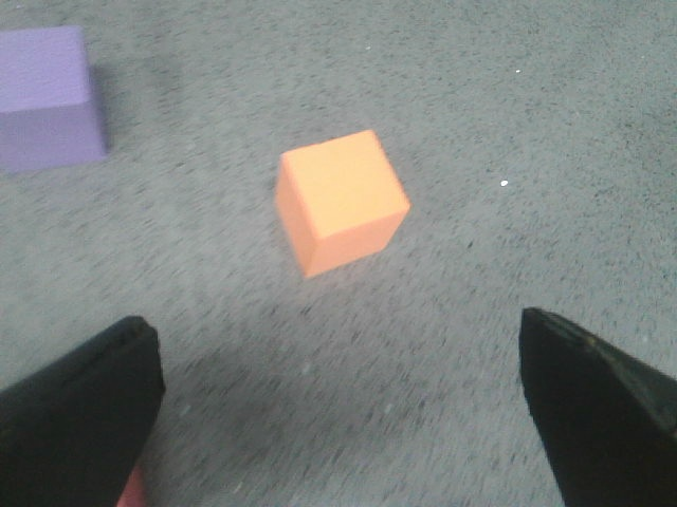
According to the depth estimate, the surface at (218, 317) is 31.3 cm from the camera.
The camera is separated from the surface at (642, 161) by 43.6 cm.
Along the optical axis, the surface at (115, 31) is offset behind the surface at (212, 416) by 10.4 cm.
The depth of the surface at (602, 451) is 7.7 cm.
